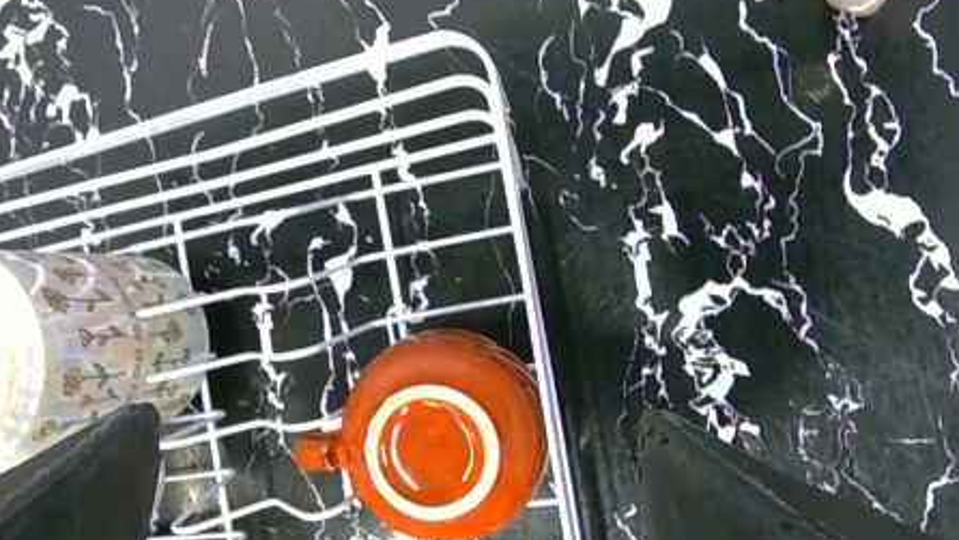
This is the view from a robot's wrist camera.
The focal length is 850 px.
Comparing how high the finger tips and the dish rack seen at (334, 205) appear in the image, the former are lower.
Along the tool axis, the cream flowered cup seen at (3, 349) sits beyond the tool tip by 115 millimetres.
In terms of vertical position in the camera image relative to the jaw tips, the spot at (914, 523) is further down.
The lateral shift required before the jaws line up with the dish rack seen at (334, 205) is 31 millimetres left.
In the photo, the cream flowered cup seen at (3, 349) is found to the left of the gripper.
